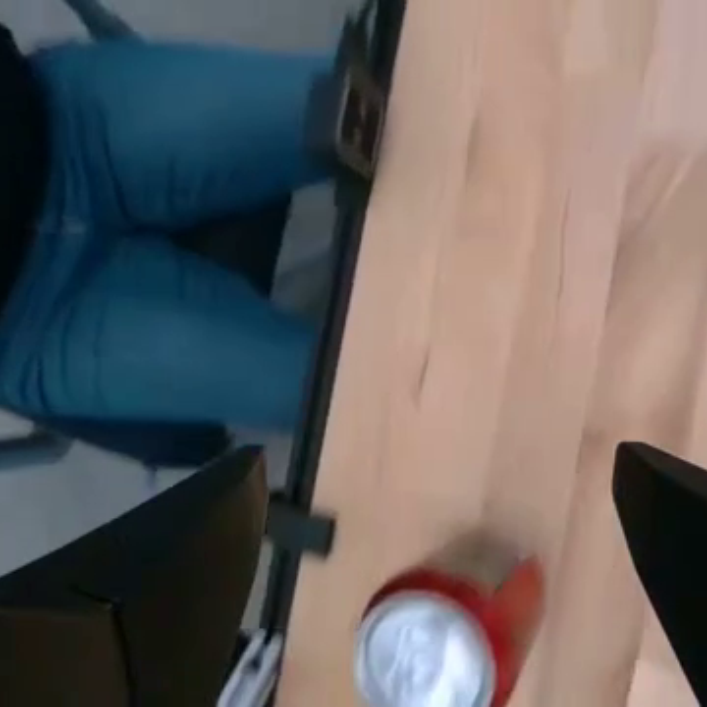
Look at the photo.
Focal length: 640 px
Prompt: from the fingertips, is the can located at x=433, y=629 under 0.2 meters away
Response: yes

